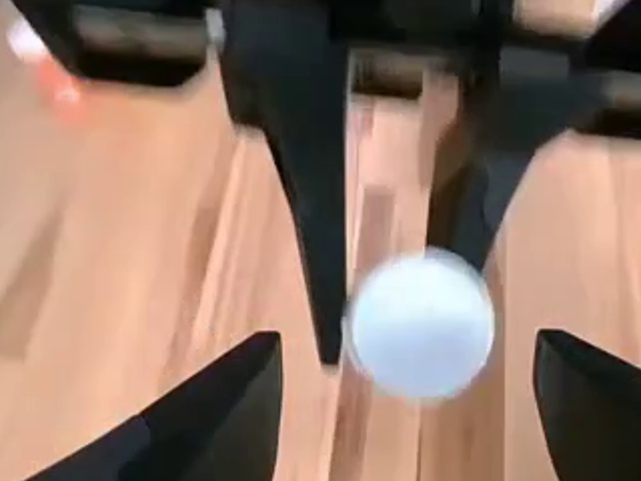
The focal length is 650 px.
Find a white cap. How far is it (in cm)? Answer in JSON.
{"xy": [419, 315], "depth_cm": 12.2}
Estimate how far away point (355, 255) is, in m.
0.380
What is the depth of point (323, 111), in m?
0.152
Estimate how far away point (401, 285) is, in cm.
12.2
